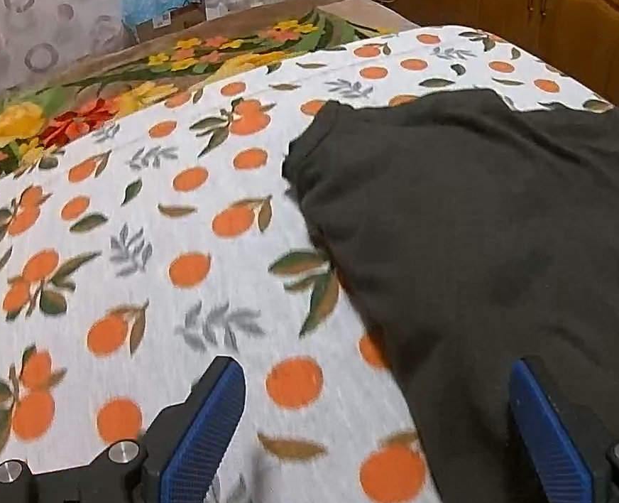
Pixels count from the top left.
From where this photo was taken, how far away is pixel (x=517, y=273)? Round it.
about 6 in
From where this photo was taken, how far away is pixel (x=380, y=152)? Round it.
about 8 in
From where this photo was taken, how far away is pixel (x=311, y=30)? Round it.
about 42 in
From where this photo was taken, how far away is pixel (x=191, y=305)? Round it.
about 7 in
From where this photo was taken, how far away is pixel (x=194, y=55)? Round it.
about 41 in
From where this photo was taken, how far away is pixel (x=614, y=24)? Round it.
about 34 in
